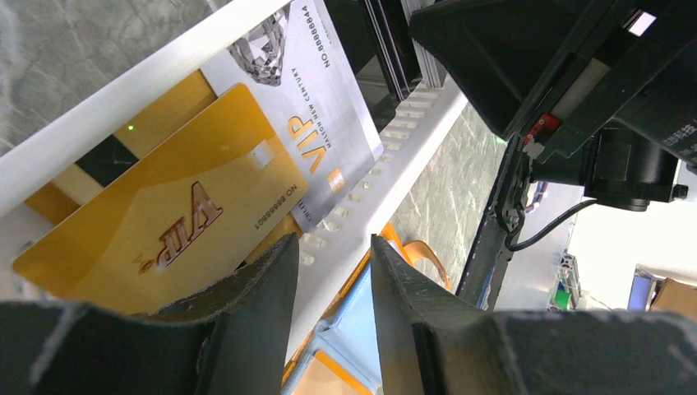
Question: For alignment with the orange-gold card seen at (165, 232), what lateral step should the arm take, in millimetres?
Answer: 52 mm left

